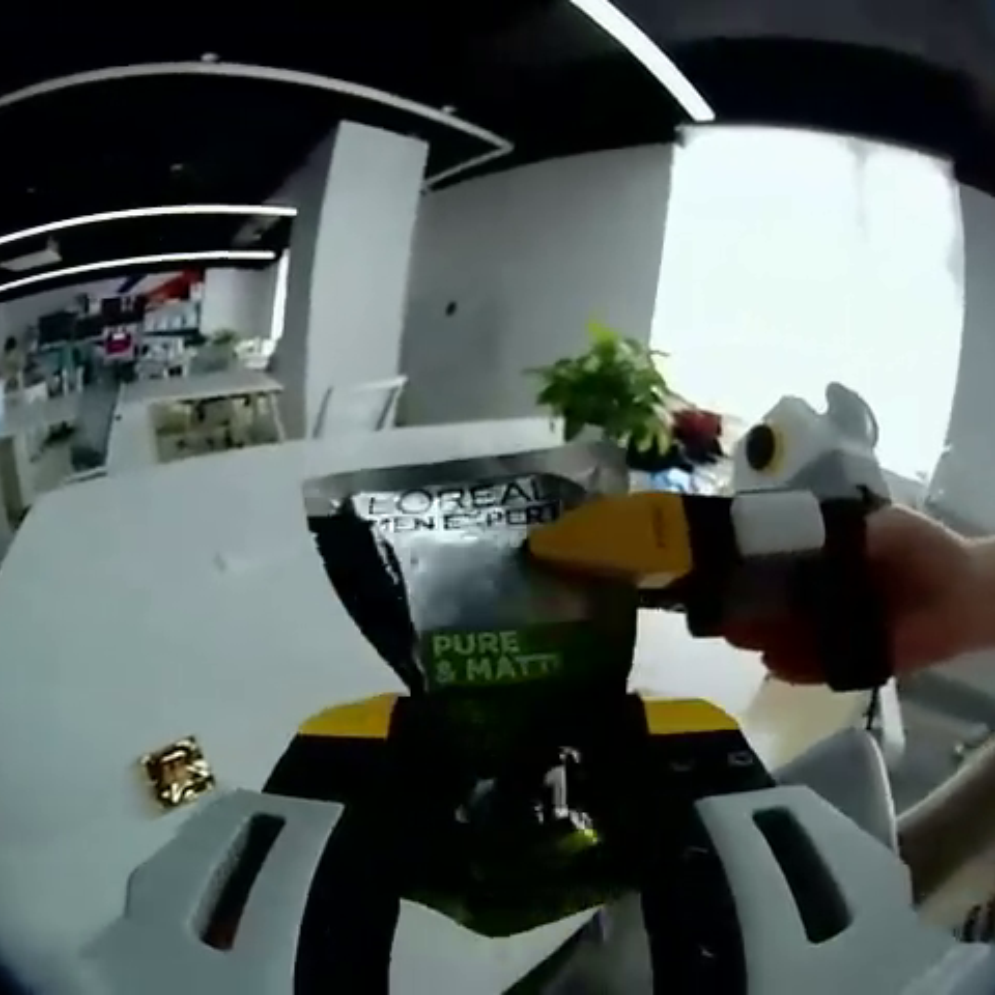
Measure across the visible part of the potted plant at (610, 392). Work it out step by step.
True size ~ 34.1 cm
Edges: (546, 367), (670, 416)
Size in pixels = sqrt((670 - 546)**2 + (416 - 367)**2) = 133 px
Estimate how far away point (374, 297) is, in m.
2.567
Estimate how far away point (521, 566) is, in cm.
13.1
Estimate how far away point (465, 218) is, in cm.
285.5
